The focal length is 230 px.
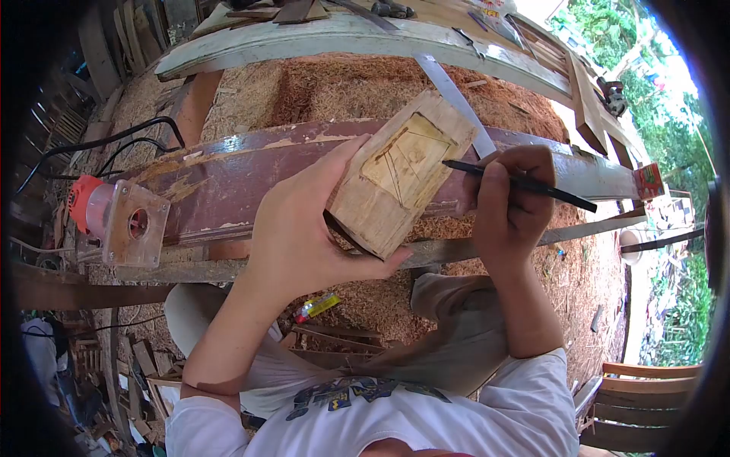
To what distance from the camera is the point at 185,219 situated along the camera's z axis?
0.659 ft

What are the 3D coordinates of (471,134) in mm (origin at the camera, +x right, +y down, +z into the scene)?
(105, -103, 205)

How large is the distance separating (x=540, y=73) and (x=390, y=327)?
986 mm

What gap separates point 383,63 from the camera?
76.2 cm

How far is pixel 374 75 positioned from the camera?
73.6 centimetres

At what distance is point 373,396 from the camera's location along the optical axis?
262 millimetres

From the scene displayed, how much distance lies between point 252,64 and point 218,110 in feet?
0.875

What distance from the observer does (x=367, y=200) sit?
0.587ft

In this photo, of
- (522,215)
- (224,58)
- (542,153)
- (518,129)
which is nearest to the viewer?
(542,153)

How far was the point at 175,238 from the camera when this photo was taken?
201mm

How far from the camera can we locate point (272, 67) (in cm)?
74.0

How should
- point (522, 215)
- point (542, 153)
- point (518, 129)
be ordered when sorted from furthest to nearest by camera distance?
point (518, 129) → point (522, 215) → point (542, 153)

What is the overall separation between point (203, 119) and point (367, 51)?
35.9 centimetres

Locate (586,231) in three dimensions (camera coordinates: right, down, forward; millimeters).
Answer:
(476, -10, 343)

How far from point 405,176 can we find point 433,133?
0.058m

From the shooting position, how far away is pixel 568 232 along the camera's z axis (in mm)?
341

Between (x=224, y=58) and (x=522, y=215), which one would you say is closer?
(x=522, y=215)

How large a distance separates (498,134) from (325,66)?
2.455ft

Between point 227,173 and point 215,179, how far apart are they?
16mm

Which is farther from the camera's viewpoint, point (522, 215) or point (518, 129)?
point (518, 129)

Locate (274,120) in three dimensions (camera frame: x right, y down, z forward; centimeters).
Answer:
(-33.7, -41.4, 71.7)

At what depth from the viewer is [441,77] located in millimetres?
288

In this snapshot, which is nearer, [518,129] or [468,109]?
[468,109]
